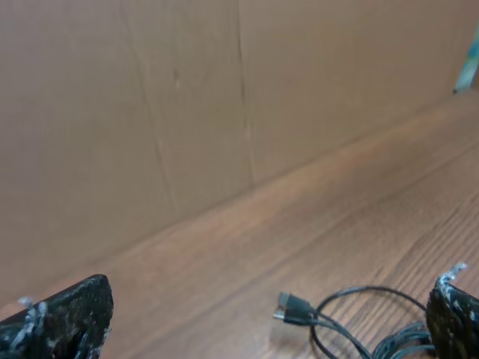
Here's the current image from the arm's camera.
Compared with the jaws, is the smaller plug @ (295, 312) on the left or the right? Answer in a sentence.
Answer: To grasp the smaller plug @ (295, 312), the jaws have to slide right.
What forward distance along the gripper's axis separates the fingertips from the smaller plug @ (295, 312) in cm? Answer in a sentence.
Answer: In the gripper's forward direction, the gap from the tips to the smaller plug @ (295, 312) measures 19.8 cm.
